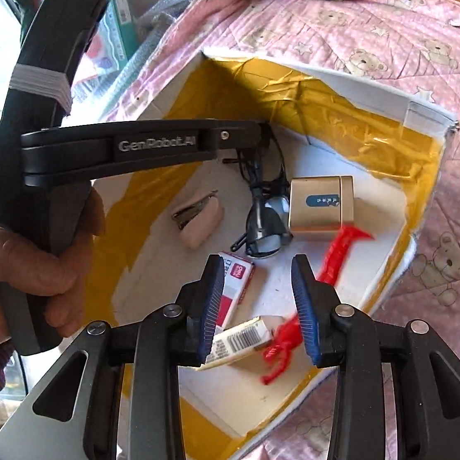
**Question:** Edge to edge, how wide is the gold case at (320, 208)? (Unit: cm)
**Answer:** 5.0 cm.

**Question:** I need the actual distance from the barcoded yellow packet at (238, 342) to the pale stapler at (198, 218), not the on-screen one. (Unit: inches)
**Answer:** 5.1 in.

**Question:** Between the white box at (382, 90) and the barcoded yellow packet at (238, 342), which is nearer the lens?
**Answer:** The white box.

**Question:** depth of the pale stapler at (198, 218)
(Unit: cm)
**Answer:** 25.3 cm.

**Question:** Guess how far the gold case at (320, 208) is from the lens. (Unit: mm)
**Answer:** 190 mm.

